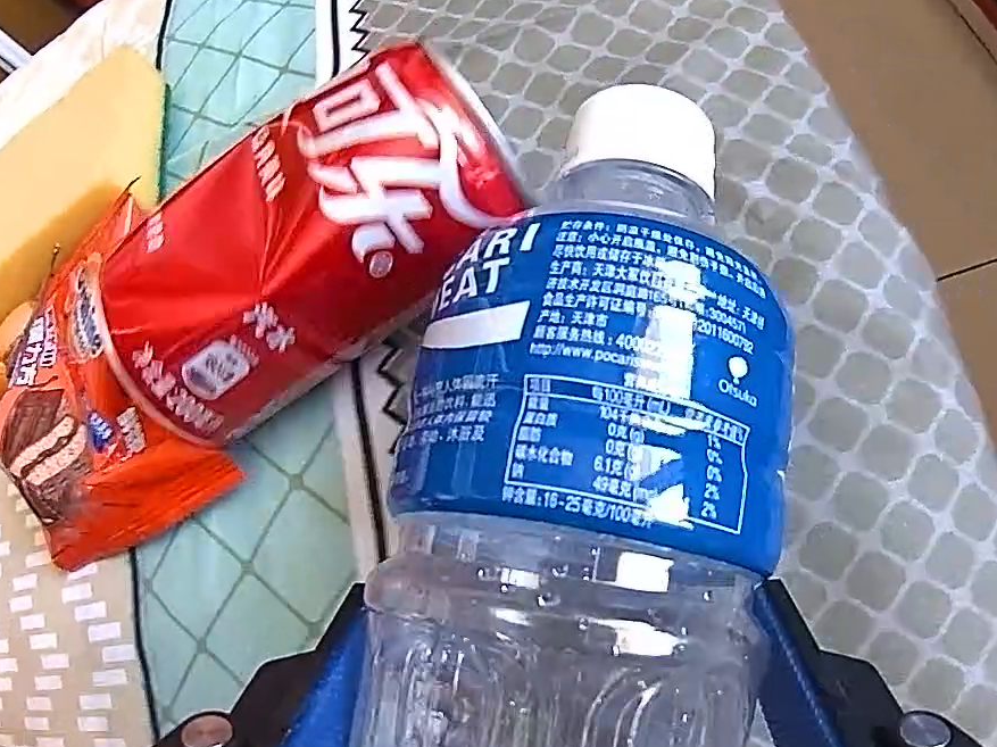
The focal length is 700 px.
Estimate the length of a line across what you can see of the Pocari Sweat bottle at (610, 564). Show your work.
Physical size ~ 5.1 cm
Edges: (398, 525), (753, 591)
Apparent size = sqrt((753 - 398)**2 + (591 - 525)**2) = 361 px
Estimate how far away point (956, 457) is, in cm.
12.9
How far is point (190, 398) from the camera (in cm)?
14.0
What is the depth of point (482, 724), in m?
0.083
